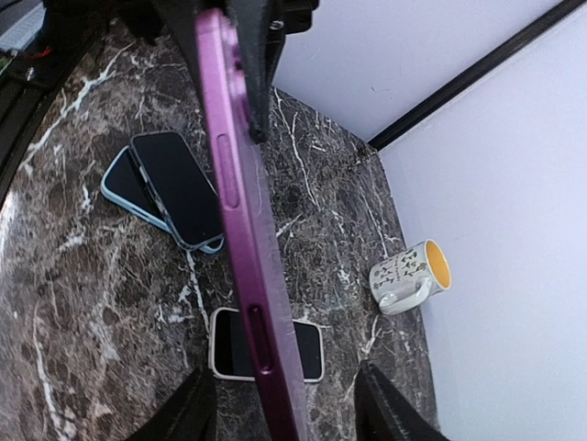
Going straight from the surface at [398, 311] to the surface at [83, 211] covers 426 mm.
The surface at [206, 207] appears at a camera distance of 343 mm.
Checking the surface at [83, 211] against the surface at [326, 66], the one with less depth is the surface at [83, 211].
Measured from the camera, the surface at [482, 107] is 625 mm away.
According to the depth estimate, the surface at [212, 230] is 333 mm from the camera.
